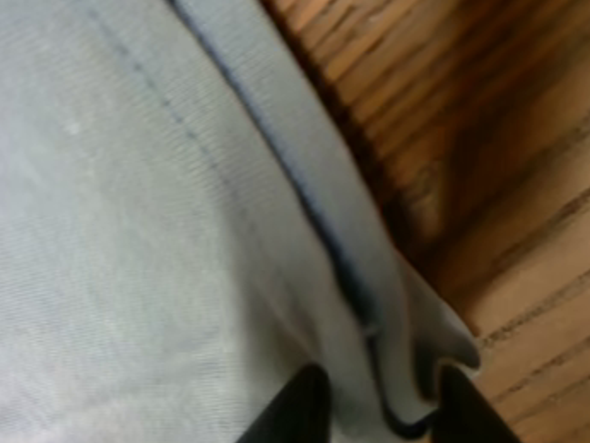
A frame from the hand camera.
What's the length of the vector from the surface at <578, 373> to the surface at <313, 43>? Use cm. Number only. 7.7
How far off is the surface at <188, 320> from the surface at <459, 281>? Use cm. Number only. 5.3
the camera and the surface at <578, 373> more than 20 cm apart? Yes or no? no
how far away is the surface at <459, 281> from the camera in this shot
Use cm. Number only. 9.4
Roughly how far is the surface at <98, 24> from the surface at <411, 2> in the actual scene? Use cm. Number only. 4.7
What depth does the camera see the surface at <98, 24> at? Use cm. Number only. 8.6
Depth check: is the surface at <159, 348> in front of the surface at <313, 43> from the camera's point of view? Yes or no? no
How much depth separates the surface at <411, 2> from the surface at <188, 320>? Use cm. Number only. 4.2
